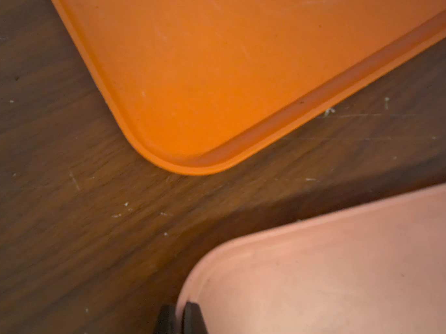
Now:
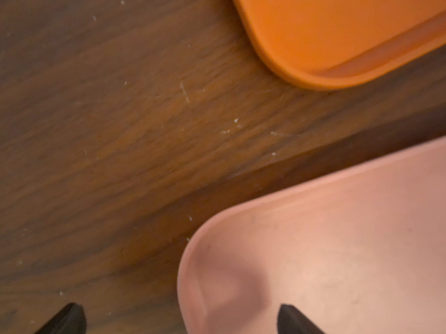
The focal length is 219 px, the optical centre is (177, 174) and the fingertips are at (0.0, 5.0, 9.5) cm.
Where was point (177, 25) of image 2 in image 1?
[64, 119]
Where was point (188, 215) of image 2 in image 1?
[84, 306]
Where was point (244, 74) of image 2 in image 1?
[130, 161]
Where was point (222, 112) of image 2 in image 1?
[112, 197]
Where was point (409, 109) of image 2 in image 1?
[282, 181]
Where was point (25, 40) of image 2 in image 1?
out of view
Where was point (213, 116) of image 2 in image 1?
[104, 201]
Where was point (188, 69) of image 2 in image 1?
[77, 159]
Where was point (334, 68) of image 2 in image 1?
[208, 153]
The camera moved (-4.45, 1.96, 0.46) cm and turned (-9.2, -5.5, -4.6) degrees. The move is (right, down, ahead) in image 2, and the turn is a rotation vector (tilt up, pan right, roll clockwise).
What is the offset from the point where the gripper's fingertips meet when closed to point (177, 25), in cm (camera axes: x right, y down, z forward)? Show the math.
Match in image 1: (64, 119)
Lens distortion: small
Without the rotation = (64, 119) rotated by (9.2, 5.5, 4.6) degrees = (90, 75)
Parallax in x = 90 - 177 = -87 px
Pixels from centre = 90 - 177 = -87 px
Depth = (focal length * move right - pixels from centre * move ahead) / parallax = (219 * (-4.45) - (-87) * 0.46) / (-87) = (-974.55 - (-40.02)) / (-87) = -934.53 / (-87) = 10.7 cm
Right of the camera ~ 0.0 cm
Down from the camera ~ -6.8 cm
Offset = (right, down, depth) - fingertips = (0.0, -6.8, 10.7) - (0.0, 5.0, 9.5) = (0.0, -11.8, 1.2) cm
Between the fingers? no
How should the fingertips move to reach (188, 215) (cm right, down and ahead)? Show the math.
Match in image 1: (84, 306)
Lens distortion: small
Without the rotation = (84, 306) rotated by (9.2, 5.5, 4.6) degrees = (106, 252)
Parallax in x = 106 - 188 = -82 px
Pixels from centre = 106 - 177 = -71 px
Depth = (focal length * move right - pixels from centre * move ahead) / parallax = (219 * (-4.45) - (-71) * 0.46) / (-82) = (-974.55 - (-32.66)) / (-82) = -941.89 / (-82) = 11.5 cm
Right of the camera ~ 0.6 cm
Down from the camera ~ 2.0 cm
Offset = (right, down, depth) - fingertips = (0.6, 2.0, 11.5) - (0.0, 5.0, 9.5) = (0.6, -3.0, 2.0) cm
Between the fingers? no
